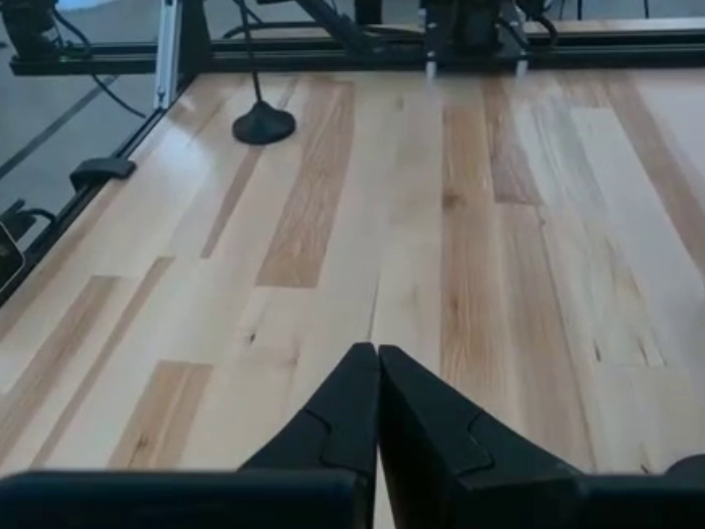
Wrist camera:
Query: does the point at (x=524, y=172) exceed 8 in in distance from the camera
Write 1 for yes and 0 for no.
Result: 1
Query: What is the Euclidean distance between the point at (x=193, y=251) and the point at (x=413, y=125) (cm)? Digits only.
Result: 26.8
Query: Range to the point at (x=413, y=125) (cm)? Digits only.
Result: 54.5
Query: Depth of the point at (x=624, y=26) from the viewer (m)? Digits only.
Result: 0.691
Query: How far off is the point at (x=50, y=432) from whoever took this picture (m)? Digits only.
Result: 0.285
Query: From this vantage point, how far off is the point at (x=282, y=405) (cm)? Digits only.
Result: 29.6
